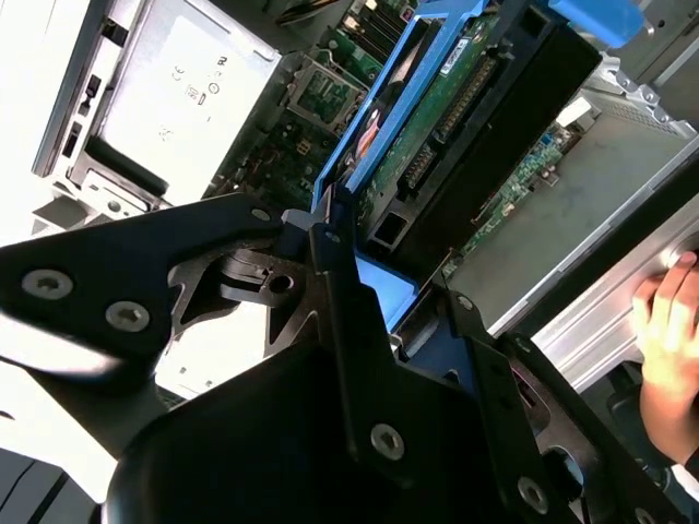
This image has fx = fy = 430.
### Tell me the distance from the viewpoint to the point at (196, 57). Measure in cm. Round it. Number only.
26

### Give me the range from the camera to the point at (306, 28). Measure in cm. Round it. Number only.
38

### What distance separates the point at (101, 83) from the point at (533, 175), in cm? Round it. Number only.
37

